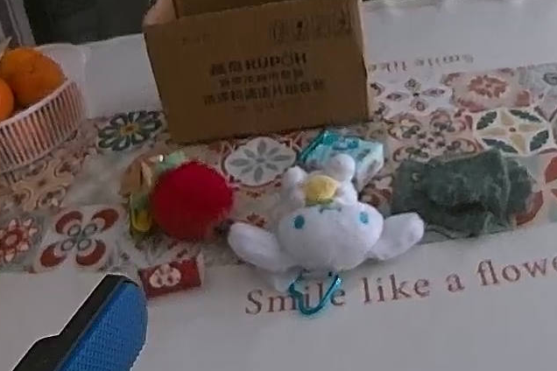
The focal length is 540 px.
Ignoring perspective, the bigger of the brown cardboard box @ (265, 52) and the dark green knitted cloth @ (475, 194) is the brown cardboard box.
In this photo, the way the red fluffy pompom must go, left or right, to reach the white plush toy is right.
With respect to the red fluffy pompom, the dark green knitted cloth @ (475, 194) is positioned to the right in the frame.
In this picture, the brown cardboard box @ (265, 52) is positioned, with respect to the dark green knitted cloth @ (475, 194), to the left.
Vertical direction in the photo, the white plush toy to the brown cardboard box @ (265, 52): up.
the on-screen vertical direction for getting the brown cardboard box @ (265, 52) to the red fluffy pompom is down
